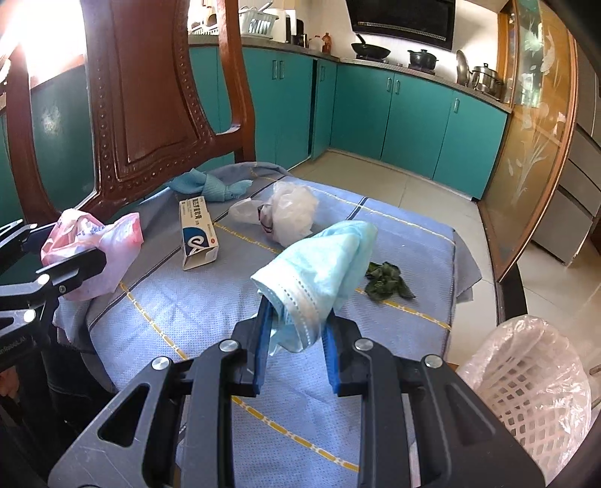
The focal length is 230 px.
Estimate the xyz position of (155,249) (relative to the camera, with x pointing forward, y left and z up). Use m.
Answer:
(0.268, 0.192, -0.008)

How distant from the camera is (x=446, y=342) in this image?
0.174 m

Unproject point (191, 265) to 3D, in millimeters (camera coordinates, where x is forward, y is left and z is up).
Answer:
(247, 123, -26)

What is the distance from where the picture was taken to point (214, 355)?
0.070 meters

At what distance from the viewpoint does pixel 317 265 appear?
10.2cm

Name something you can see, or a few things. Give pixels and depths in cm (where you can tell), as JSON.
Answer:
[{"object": "white lattice waste basket", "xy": [526, 379]}, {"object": "pink plastic bag", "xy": [118, 245], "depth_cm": 12.1}, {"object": "medicine box", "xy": [197, 235], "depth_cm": 26.3}, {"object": "face mask", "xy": [319, 270], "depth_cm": 10.1}, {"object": "table", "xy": [188, 312], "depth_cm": 20.3}]

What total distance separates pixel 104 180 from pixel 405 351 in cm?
37.9

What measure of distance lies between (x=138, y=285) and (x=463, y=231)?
1.422m

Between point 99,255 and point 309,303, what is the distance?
0.430ft

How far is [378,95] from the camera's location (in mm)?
1294

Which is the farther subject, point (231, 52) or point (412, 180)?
point (412, 180)

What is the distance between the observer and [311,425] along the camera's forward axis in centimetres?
12.9

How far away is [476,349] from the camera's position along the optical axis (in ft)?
1.865

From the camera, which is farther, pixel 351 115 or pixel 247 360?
pixel 351 115

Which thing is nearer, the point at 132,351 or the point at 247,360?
the point at 247,360

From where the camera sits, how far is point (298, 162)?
1420 millimetres

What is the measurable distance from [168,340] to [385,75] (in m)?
1.738

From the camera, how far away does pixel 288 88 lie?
99.6 centimetres
